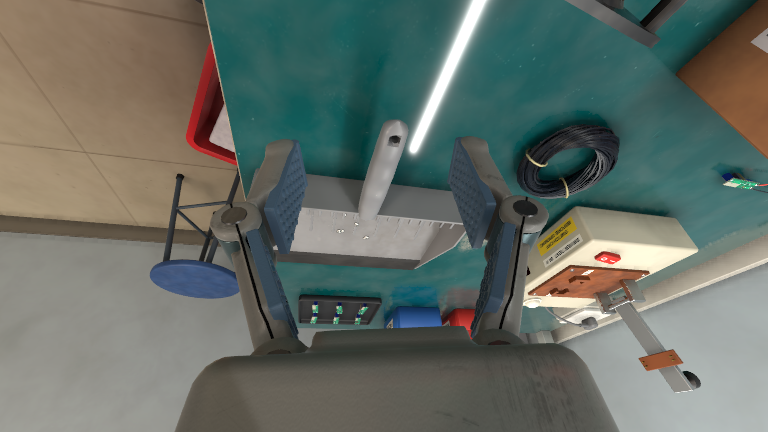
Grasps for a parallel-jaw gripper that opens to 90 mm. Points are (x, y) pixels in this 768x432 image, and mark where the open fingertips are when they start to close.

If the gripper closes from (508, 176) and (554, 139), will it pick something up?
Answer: No

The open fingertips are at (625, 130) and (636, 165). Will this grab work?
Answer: No

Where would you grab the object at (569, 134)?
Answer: [[509, 185], [547, 167]]

